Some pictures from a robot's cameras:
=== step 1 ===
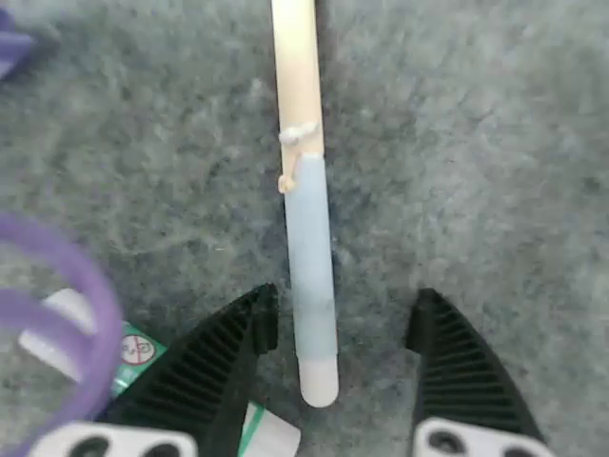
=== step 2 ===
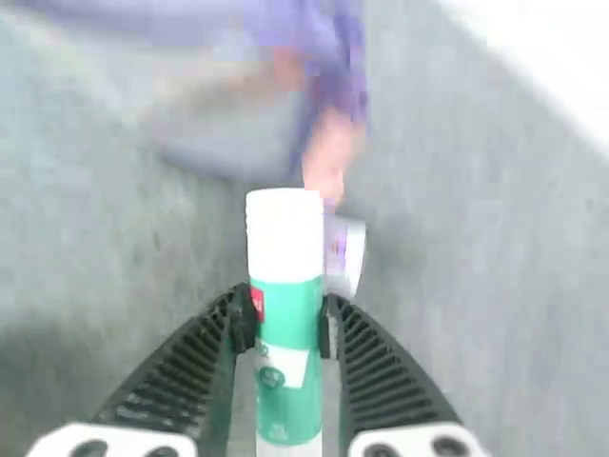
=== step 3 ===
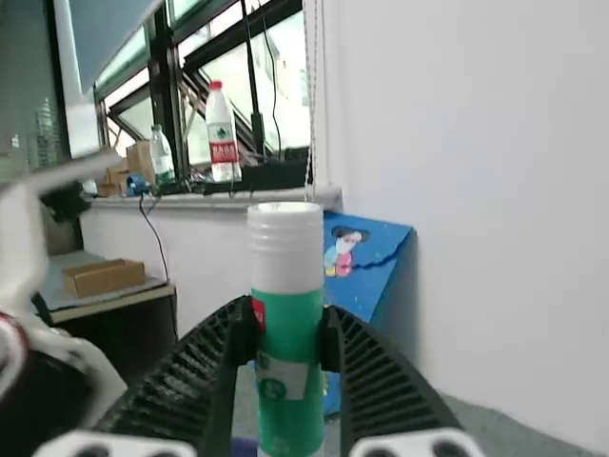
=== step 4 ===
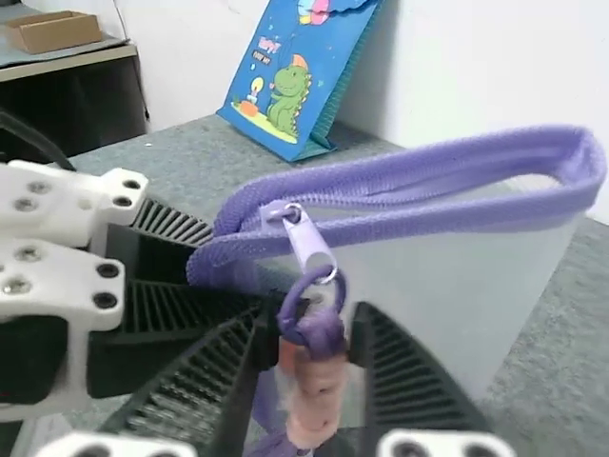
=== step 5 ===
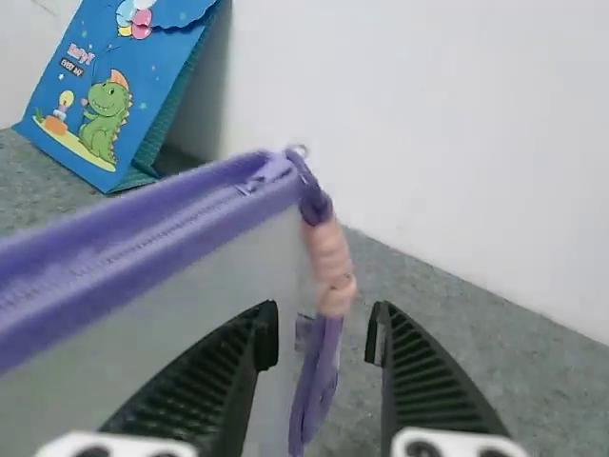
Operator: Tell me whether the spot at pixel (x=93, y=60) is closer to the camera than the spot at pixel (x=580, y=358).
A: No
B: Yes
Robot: A
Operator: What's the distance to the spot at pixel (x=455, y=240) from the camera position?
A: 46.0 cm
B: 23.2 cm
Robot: A
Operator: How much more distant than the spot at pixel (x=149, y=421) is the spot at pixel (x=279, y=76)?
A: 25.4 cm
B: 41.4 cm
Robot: B
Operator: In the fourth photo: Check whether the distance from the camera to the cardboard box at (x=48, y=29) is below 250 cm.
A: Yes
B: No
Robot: A
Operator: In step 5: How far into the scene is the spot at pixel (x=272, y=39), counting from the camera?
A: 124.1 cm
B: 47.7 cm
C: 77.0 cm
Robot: B
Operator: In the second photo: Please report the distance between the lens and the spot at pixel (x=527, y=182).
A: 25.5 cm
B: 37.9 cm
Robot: B
